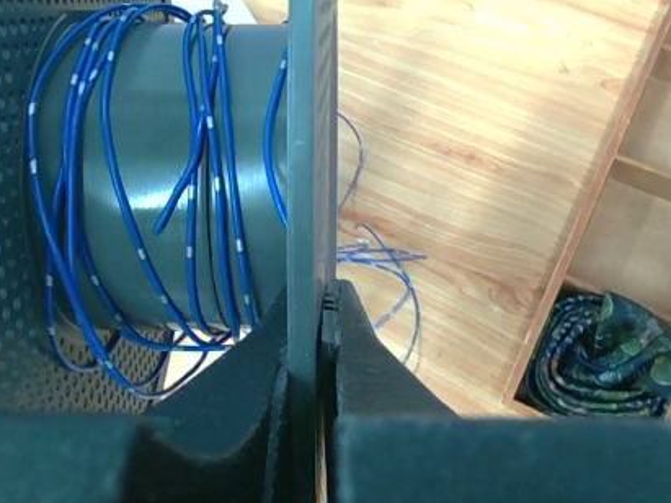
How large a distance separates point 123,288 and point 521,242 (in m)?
0.38

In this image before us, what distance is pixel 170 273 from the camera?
0.15 meters

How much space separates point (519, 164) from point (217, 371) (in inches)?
17.51

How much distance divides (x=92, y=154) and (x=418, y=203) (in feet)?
1.27

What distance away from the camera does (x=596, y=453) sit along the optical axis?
0.108 feet

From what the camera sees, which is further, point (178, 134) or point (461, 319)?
point (461, 319)

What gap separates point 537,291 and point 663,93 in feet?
0.55

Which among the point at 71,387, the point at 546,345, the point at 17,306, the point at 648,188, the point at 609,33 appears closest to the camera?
the point at 17,306

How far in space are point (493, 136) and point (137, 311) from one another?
40.1 centimetres

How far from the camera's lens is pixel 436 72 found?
0.54 m

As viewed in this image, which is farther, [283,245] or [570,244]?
[570,244]

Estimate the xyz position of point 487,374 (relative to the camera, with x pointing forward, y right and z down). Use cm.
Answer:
(47.9, 10.3, 8.3)

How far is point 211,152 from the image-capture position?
0.477 feet

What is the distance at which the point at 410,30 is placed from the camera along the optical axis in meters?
0.55

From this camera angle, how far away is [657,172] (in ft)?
1.42

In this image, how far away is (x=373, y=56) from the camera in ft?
1.82

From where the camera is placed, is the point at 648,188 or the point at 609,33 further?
the point at 609,33

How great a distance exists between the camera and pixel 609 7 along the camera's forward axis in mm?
513

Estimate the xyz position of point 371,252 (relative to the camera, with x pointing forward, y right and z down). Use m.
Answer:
(0.519, 0.027, 0.000)

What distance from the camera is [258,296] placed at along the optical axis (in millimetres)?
153

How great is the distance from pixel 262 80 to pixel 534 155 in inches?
15.48

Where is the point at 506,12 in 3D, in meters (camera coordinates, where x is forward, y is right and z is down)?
(0.533, 0.134, -0.187)

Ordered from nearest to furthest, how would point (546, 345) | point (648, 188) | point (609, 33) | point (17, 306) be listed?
point (17, 306) < point (546, 345) < point (648, 188) < point (609, 33)
